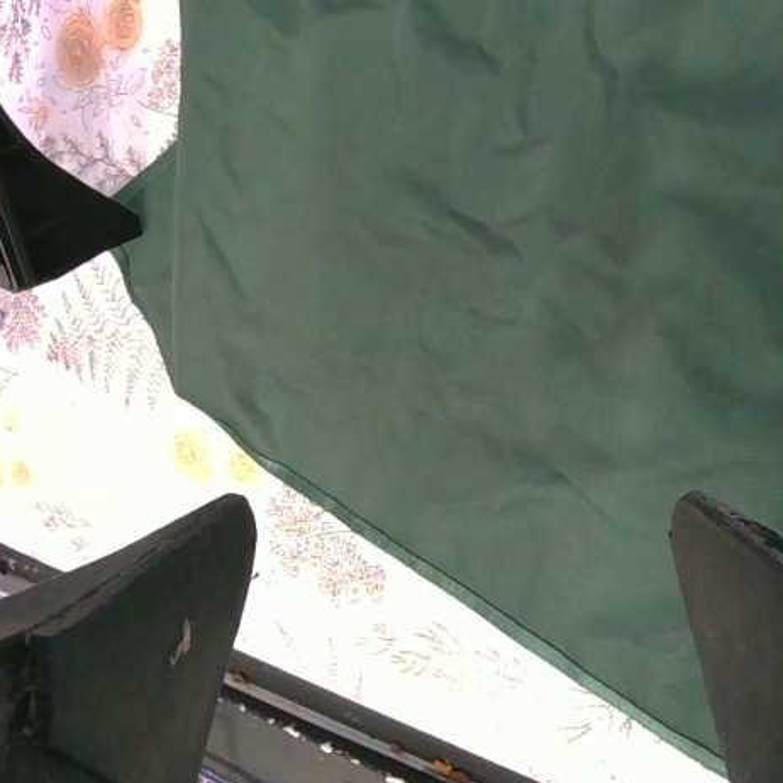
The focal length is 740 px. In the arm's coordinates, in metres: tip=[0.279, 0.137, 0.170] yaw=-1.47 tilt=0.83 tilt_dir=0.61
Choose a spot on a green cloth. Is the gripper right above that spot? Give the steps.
Green cloth: pixel (582, 258)
Going straight down, the gripper lands at: (663, 396)
Error right in the picture ≈ -0.034 m
Error up in the picture ≈ 0.055 m
Picture right, in the arm's axes = (cos(yaw), sin(yaw)) = (cos(-1.47), sin(-1.47)) = (0.101, -0.995)
Picture up, in the arm's axes = (-sin(yaw), cos(yaw)) = (0.995, 0.101)
Move = error right * picture right + error up * picture up = -0.034 * (0.101, -0.995) + 0.055 * (0.995, 0.101) = (0.051, 0.039) m
Goal = tip + move = (0.279, 0.137) + (0.051, 0.039) = (0.330, 0.176) m
Distance to move = sqrt(0.051^2 + 0.039^2) = 0.064 m
Lined up (within 0.02 m)? 0.064 >= 0.02, so no
